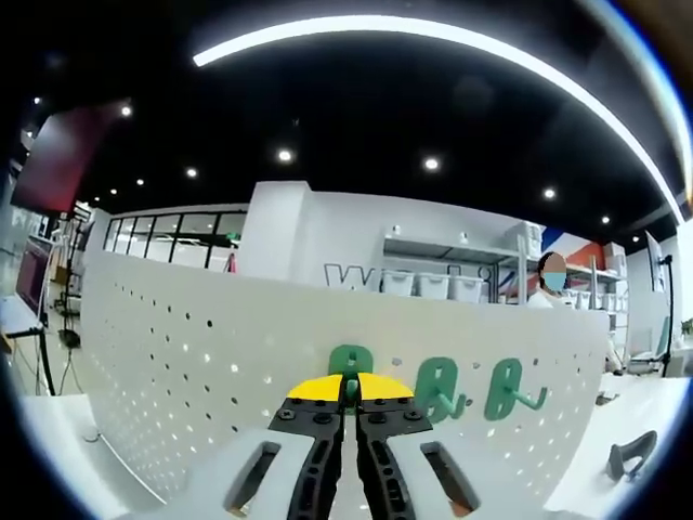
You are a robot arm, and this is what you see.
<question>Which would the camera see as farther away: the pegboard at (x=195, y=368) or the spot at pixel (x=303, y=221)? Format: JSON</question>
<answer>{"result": "spot at pixel (x=303, y=221)"}</answer>
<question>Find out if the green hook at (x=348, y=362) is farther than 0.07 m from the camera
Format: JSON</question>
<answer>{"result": true}</answer>
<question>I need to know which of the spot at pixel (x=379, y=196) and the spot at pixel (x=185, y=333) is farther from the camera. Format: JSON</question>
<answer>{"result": "spot at pixel (x=379, y=196)"}</answer>
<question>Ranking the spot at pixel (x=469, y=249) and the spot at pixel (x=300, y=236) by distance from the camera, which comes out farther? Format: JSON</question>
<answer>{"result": "spot at pixel (x=300, y=236)"}</answer>
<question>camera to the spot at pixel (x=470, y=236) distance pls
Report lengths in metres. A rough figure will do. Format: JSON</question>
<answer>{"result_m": 2.6}</answer>
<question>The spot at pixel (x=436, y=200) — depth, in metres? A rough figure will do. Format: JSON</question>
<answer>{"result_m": 2.8}</answer>
